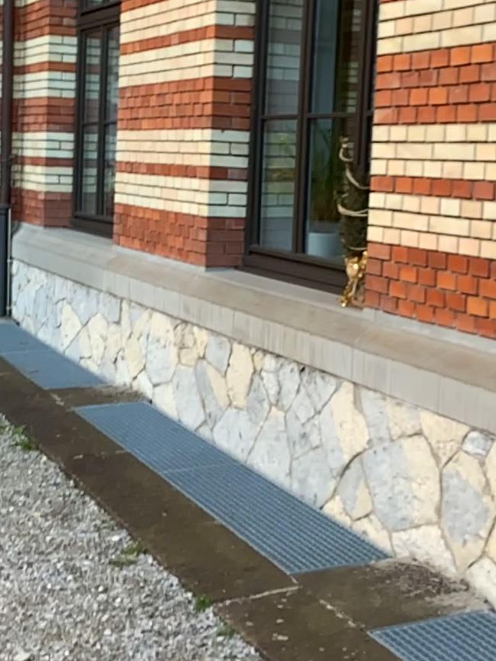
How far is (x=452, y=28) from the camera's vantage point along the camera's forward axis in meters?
4.53

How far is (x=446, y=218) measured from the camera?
4.65 m

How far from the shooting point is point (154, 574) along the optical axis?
178 inches

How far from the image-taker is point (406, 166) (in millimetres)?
4905
